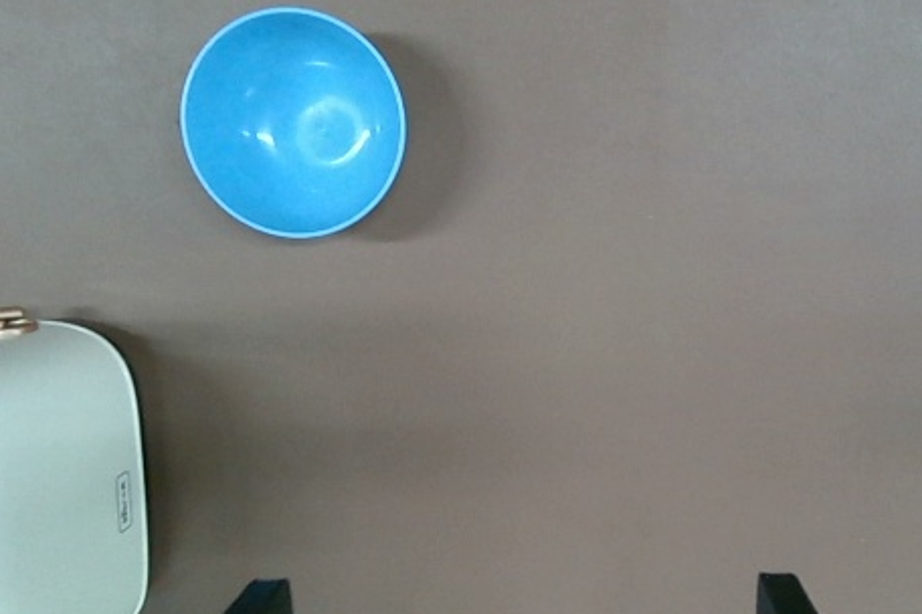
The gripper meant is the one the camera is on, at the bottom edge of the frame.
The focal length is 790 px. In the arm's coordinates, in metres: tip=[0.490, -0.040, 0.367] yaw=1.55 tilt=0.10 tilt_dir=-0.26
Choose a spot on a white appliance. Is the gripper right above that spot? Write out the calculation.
White appliance: pixel (35, 479)
Where the gripper would land: (576, 286)
Gap right in the image ≈ -0.310 m
Gap up in the image ≈ -0.089 m
Image right, in the arm's axes = (cos(yaw), sin(yaw)) = (cos(1.55), sin(1.55)) = (0.021, 1.000)
Image up, in the arm's axes = (-sin(yaw), cos(yaw)) = (-1.000, 0.021)
Move = gap right * image right + gap up * image up = -0.310 * (0.021, 1.000) + (-0.089) * (-1.000, 0.021) = (0.082, -0.312) m
Target = tip + move = (0.490, -0.040) + (0.082, -0.312) = (0.572, -0.352) m
Distance to move = sqrt(0.082^2 + (-0.312)^2) = 0.323 m
Lined up (within 0.02 m)? 0.323 >= 0.02, so no
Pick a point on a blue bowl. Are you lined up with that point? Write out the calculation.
Blue bowl: pixel (292, 99)
Where the gripper would land: (576, 286)
Gap right in the image ≈ -0.182 m
Gap up in the image ≈ 0.127 m
Image right, in the arm's axes = (cos(yaw), sin(yaw)) = (cos(1.55), sin(1.55)) = (0.021, 1.000)
Image up, in the arm's axes = (-sin(yaw), cos(yaw)) = (-1.000, 0.021)
Move = gap right * image right + gap up * image up = -0.182 * (0.021, 1.000) + 0.127 * (-1.000, 0.021) = (-0.131, -0.179) m
Target = tip + move = (0.490, -0.040) + (-0.131, -0.179) = (0.359, -0.219) m
Distance to move = sqrt((-0.131)^2 + (-0.179)^2) = 0.222 m
Lined up (within 0.02 m)? 0.222 >= 0.02, so no
